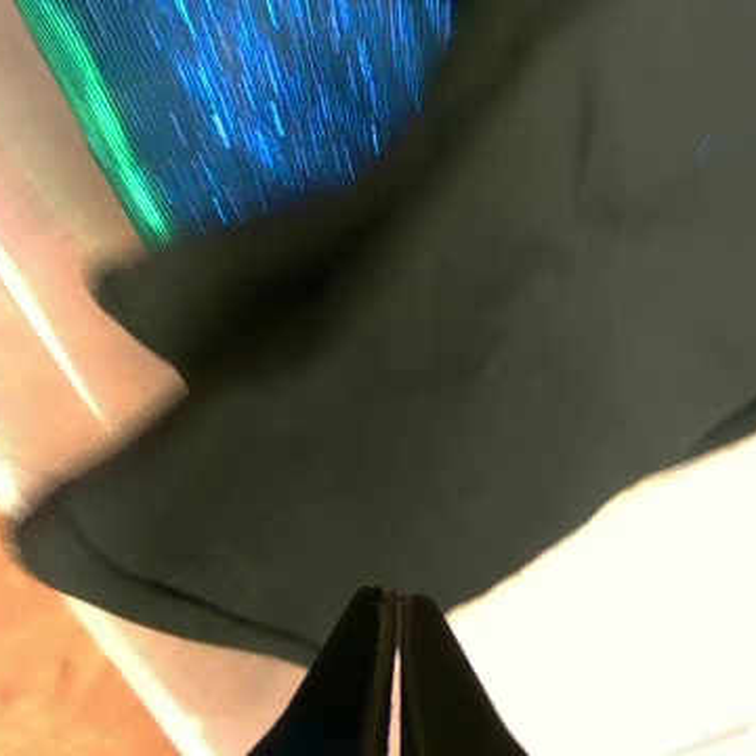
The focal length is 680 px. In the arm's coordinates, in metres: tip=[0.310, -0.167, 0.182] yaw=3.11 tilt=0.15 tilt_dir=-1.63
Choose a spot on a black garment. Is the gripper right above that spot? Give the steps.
Black garment: at (467, 343)
Where the gripper would land: (390, 379)
Error right in the picture ≈ 0.023 m
Error up in the picture ≈ 0.011 m
Picture right, in the arm's axes = (cos(yaw), sin(yaw)) = (cos(3.11), sin(3.11)) = (-1.000, 0.032)
Picture up, in the arm's axes = (-sin(yaw), cos(yaw)) = (-0.032, -1.000)
Move = error right × picture right + error up × picture up = 0.023 × (-1.000, 0.032) + 0.011 × (-0.032, -1.000) = (-0.023, -0.010) m
Goal = tip + move = (0.310, -0.167) + (-0.023, -0.010) = (0.287, -0.177) m
Length of the move = √((-0.023)² + (-0.010)²) = 0.025 m
Lined up (within 0.02 m)? 0.025 ≥ 0.02, so no
